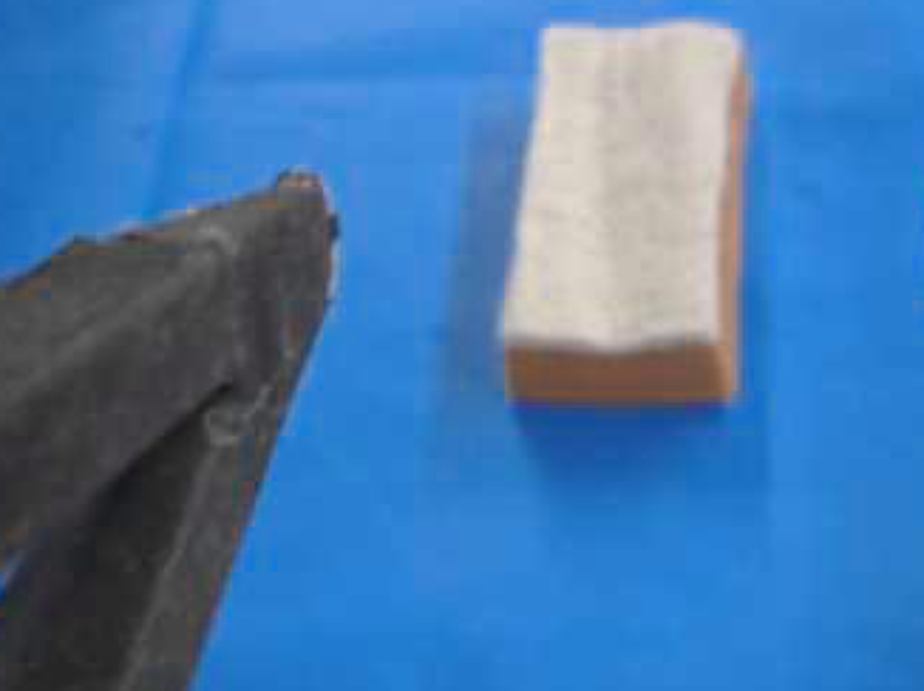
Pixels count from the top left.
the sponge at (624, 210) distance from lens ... 46cm
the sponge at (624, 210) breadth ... 6cm
